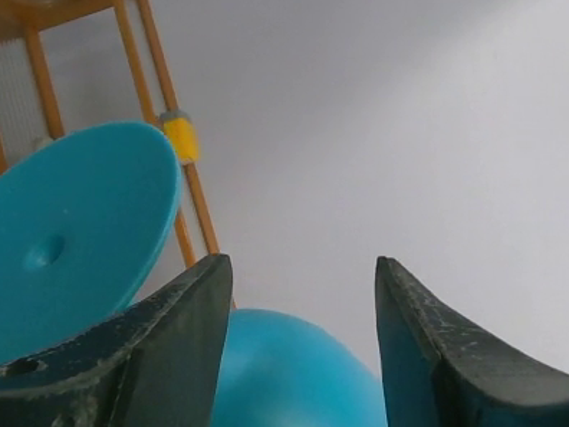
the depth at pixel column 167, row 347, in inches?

3.8 inches

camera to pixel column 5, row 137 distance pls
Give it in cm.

55.5 centimeters

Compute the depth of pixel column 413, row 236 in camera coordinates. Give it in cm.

72.2 centimeters

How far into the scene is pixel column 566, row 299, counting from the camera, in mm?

708 millimeters

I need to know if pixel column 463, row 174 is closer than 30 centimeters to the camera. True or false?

false

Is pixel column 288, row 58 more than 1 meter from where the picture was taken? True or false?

false

